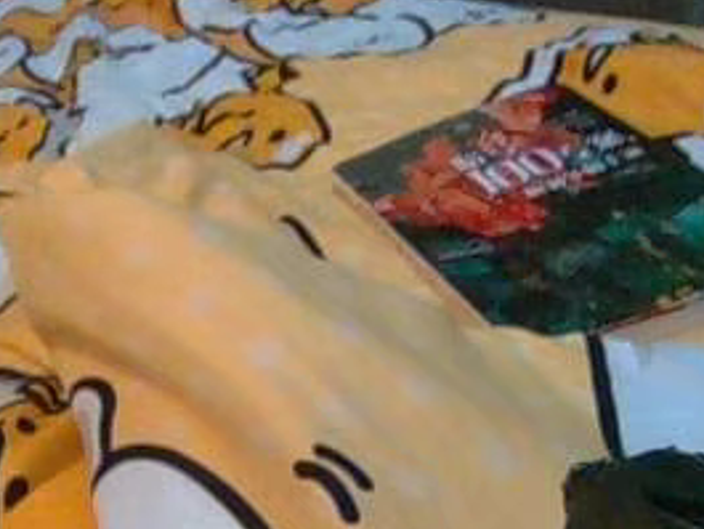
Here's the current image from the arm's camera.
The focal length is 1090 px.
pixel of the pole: Not visible
